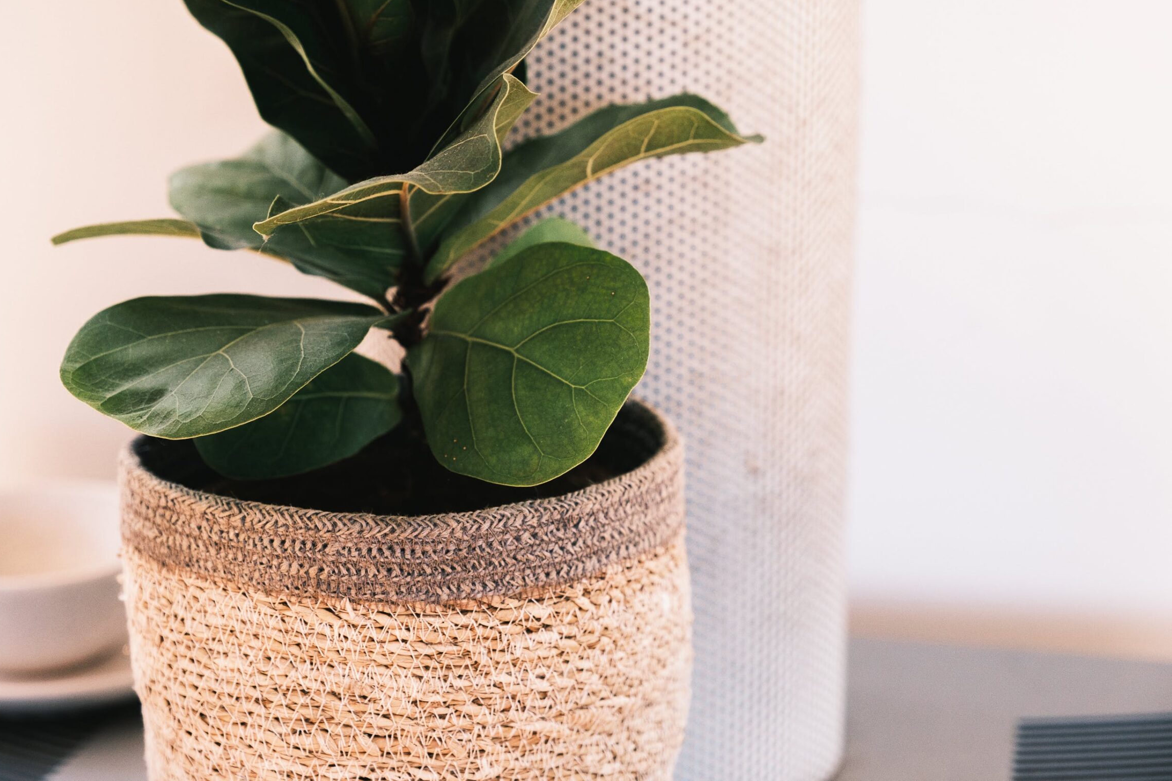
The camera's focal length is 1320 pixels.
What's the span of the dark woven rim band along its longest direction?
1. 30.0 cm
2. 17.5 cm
2
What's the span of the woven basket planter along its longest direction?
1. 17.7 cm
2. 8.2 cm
1
